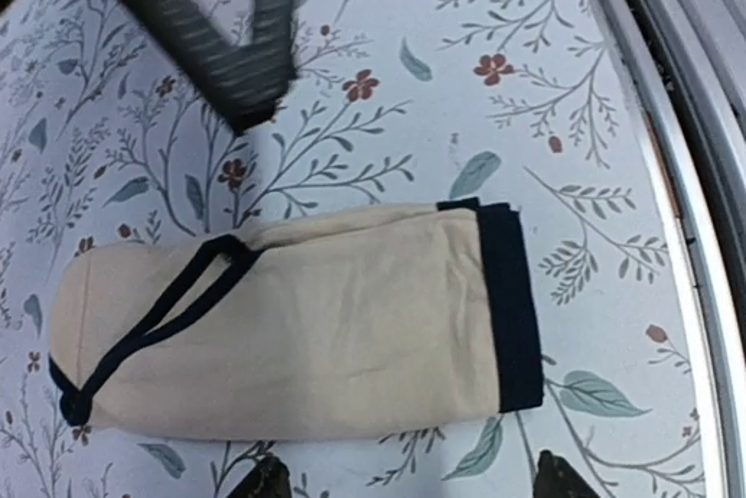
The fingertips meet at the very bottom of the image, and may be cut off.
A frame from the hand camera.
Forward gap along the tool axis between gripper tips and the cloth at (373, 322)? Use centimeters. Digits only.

7.3

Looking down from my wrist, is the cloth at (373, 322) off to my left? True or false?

True.

